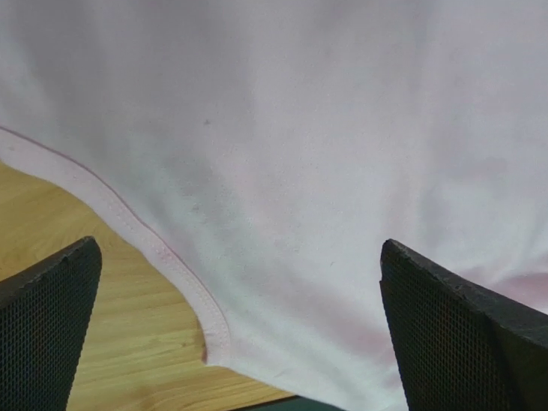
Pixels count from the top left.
The camera's distance to the spot at (295, 46) comes out to 19 centimeters.
The distance from the camera to the spot at (351, 202) is 25 centimeters.
distance from the spot at (224, 407) to the spot at (412, 126) is roughly 23 centimeters
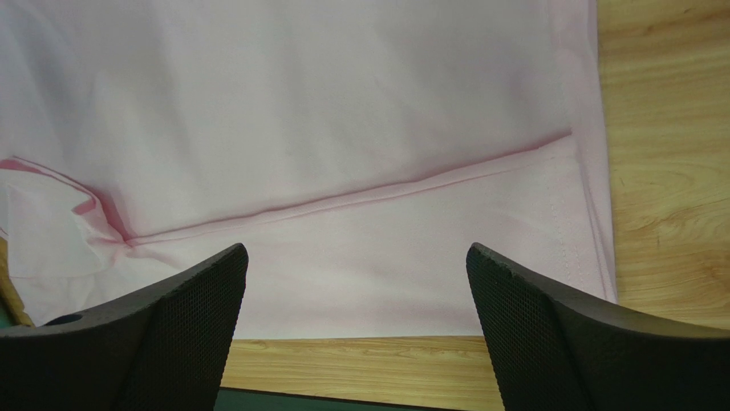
The camera's distance to the spot at (662, 134) comes out to 19 centimeters.
The distance from the camera to the spot at (129, 383) is 7 centimeters.
distance from the spot at (563, 264) to the spot at (414, 116) is roughly 13 centimeters
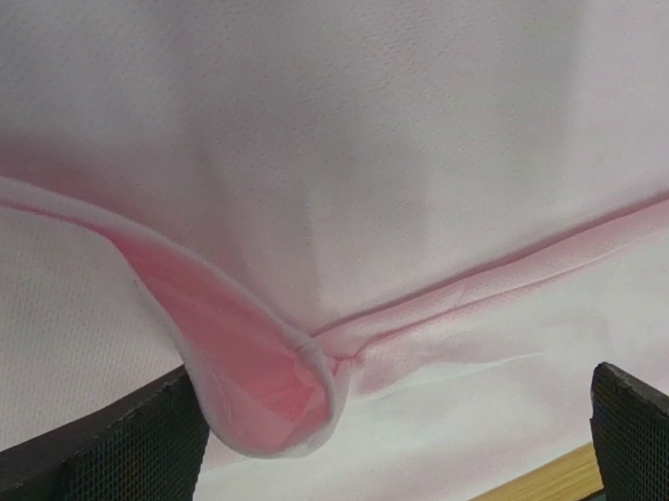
The camera's distance to the spot at (399, 489) comes out to 25 centimeters.
The distance from the camera to the spot at (621, 152) is 19 centimeters.
distance from the spot at (584, 226) to the spot at (243, 306) is roughly 11 centimeters
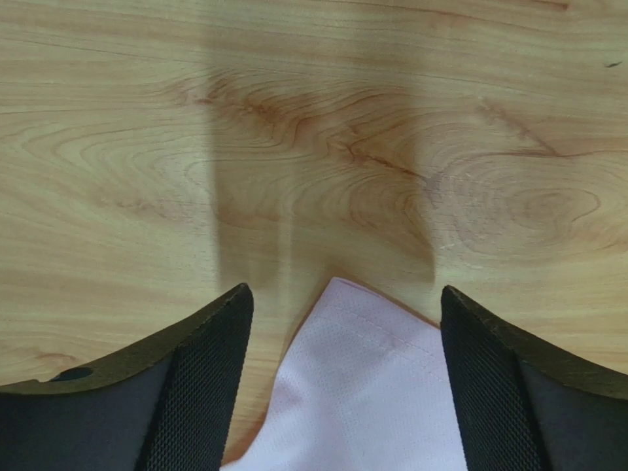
The camera's distance to the spot at (336, 452) comes out to 19 centimeters.
The distance from the camera to the spot at (269, 275) is 16 centimeters.
distance from the spot at (336, 452) to the spot at (508, 439) is roughly 13 centimeters
